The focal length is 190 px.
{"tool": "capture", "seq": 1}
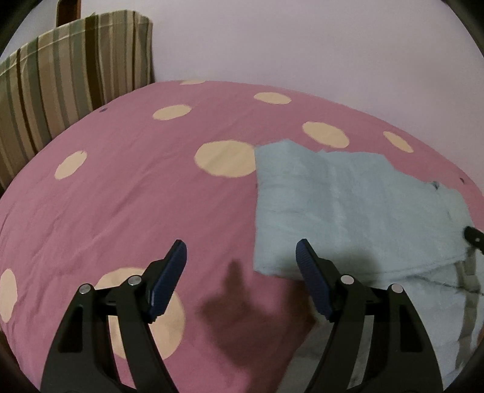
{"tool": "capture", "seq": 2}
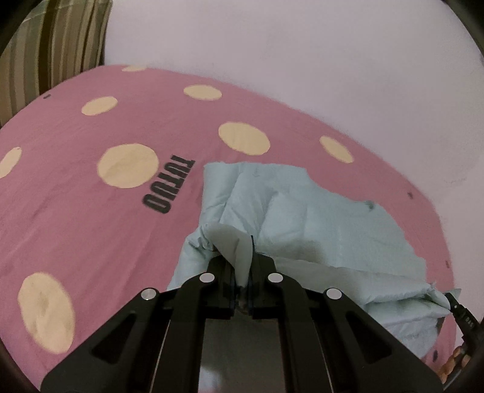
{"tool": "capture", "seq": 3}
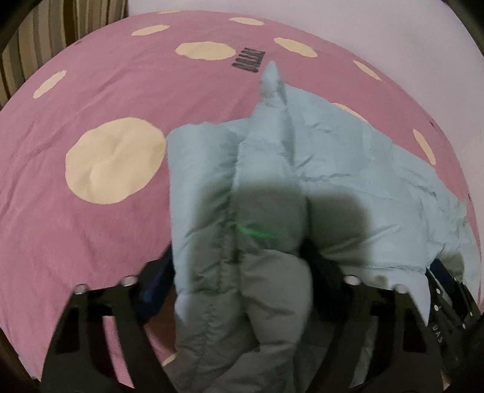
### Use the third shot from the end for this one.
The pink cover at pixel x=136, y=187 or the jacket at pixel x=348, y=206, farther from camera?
The pink cover.

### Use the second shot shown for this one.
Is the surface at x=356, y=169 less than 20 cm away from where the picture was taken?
Nope.

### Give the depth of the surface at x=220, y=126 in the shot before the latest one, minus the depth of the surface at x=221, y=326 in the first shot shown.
24 cm.

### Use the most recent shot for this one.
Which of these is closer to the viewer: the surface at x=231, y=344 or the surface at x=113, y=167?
The surface at x=231, y=344.

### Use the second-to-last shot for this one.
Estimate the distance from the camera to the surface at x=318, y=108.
About 53 cm.

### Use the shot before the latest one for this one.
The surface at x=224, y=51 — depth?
About 48 cm.

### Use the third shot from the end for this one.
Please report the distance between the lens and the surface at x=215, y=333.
About 13 cm.

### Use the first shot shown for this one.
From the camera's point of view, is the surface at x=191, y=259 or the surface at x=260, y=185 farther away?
The surface at x=260, y=185.

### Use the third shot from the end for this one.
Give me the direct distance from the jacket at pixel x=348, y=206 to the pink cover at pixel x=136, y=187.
About 29 cm.

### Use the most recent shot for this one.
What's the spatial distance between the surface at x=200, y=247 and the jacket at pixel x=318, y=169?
About 10 cm.

